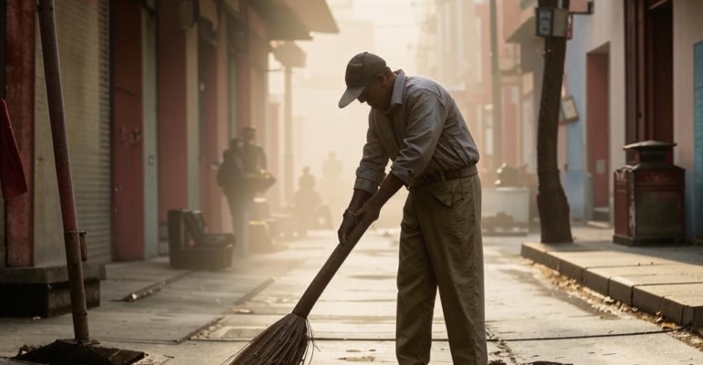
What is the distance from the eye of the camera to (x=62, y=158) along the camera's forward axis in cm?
609

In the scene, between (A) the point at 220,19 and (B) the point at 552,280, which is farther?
(A) the point at 220,19

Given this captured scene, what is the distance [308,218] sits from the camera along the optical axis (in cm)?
2838

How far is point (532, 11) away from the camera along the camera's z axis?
81.0 feet

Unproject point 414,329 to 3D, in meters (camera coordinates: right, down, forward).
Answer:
(0.30, 0.71, 5.34)

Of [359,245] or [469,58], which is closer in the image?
[359,245]

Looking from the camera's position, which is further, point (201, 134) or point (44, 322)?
point (201, 134)

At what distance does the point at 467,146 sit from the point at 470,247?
1.59 feet

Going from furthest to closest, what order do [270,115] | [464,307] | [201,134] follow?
[270,115]
[201,134]
[464,307]

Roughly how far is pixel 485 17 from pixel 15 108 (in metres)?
35.7

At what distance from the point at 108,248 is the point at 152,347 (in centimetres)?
629

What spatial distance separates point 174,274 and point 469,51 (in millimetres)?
42624

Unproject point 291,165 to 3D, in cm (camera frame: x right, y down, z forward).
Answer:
(-188, -53, 3497)

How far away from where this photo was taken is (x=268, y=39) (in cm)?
2597

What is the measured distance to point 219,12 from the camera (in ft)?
61.8

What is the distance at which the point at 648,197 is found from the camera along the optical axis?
13.2 metres

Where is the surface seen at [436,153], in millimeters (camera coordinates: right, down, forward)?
(403, -136, 5262)

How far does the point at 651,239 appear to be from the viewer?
13.2 meters

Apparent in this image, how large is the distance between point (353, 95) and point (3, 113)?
108 inches

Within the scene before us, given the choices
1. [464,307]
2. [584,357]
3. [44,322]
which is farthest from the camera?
[44,322]

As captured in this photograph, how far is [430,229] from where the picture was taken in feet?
17.5

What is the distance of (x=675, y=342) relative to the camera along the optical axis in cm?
673

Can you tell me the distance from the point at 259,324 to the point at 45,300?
1.54 m
